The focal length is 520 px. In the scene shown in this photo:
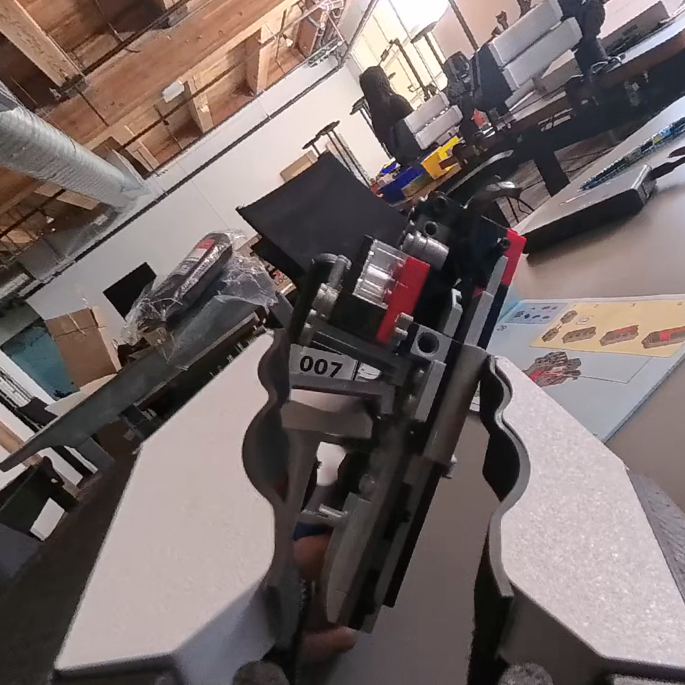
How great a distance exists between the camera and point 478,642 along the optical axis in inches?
7.46

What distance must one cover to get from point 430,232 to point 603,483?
8.2cm

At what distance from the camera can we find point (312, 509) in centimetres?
16.9

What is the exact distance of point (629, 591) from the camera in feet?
0.210

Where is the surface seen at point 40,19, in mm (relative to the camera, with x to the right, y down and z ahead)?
(-2359, -2527, 4780)

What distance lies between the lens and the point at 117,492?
87 millimetres

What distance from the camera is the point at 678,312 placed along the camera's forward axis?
29.3 cm

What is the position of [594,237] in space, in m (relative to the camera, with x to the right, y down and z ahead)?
(0.239, -0.095, 0.477)

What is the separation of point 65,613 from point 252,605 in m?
0.023

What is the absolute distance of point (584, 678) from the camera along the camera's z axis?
5.7cm

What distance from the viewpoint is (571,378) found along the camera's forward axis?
307mm

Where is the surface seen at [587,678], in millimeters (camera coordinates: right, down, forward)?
(30, 41, 57)

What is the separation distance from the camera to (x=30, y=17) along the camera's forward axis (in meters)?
4.313

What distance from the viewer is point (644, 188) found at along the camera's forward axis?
459 millimetres
